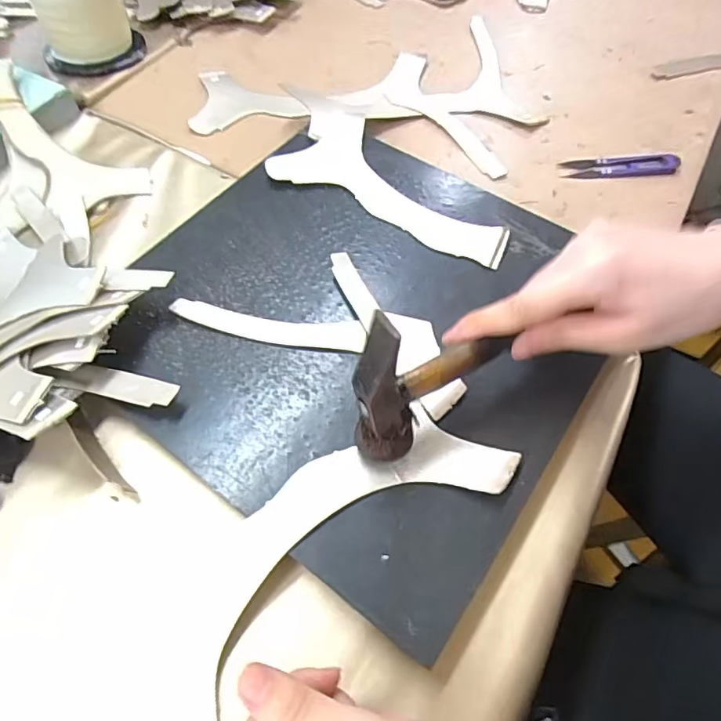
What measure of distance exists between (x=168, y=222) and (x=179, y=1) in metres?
0.31

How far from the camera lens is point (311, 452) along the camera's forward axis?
303 millimetres

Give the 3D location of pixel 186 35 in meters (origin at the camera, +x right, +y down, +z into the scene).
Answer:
(-0.184, -0.342, 0.562)

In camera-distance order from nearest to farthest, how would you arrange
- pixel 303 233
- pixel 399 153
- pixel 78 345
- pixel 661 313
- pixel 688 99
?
pixel 661 313 → pixel 78 345 → pixel 303 233 → pixel 399 153 → pixel 688 99

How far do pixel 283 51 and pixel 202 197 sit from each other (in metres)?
0.21

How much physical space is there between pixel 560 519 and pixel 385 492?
10.5cm

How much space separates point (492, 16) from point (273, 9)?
242mm

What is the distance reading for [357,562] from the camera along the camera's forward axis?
273 millimetres

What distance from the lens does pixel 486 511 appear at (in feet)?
0.95

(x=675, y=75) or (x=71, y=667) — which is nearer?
(x=71, y=667)

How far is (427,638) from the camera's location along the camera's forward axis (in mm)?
255

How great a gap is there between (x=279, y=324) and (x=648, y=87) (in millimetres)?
458

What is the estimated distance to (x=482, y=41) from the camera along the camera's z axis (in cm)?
56.4

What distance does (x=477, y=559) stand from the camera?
10.91 inches

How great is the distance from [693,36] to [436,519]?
610 mm

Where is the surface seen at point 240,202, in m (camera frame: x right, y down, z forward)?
(-0.092, -0.121, 0.408)

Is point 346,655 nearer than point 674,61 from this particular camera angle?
Yes

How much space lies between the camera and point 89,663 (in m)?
0.27

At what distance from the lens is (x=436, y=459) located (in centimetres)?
30.2

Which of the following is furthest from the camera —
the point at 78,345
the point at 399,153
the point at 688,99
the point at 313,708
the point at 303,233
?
the point at 688,99

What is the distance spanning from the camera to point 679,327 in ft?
0.89

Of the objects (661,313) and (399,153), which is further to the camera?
(399,153)

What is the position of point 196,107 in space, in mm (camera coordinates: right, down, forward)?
(-157, -241, 509)
